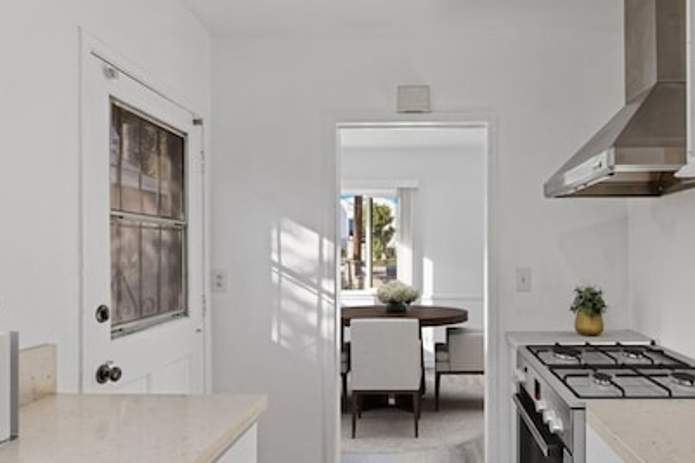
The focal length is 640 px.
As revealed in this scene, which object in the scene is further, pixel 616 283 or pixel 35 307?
pixel 616 283

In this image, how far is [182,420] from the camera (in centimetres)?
153

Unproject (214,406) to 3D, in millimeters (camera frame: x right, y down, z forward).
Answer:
(-337, 450, 1664)

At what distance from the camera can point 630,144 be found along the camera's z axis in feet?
6.10

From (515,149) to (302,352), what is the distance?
1.54 m

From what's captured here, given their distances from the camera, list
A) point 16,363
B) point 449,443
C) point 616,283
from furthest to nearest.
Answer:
point 449,443, point 616,283, point 16,363

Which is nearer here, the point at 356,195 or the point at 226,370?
the point at 226,370

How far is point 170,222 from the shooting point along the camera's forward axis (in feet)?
9.81

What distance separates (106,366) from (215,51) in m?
1.85

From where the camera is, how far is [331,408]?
3348 millimetres

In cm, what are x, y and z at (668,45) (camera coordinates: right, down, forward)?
(111, -64, 213)

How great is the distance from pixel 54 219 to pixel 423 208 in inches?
205

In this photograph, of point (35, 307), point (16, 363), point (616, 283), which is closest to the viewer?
point (16, 363)

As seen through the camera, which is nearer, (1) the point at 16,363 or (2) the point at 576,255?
(1) the point at 16,363

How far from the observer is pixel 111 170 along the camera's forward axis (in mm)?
2383

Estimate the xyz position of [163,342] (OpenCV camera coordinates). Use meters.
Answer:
(-0.78, 0.48, 2.82)

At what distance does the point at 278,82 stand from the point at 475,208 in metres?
3.89

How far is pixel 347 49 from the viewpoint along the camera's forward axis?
338 centimetres

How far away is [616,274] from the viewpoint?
318 centimetres

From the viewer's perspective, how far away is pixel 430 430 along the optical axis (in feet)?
14.6

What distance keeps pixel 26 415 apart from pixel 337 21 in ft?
7.45

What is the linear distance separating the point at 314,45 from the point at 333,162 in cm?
61

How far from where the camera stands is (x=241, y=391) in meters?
3.39
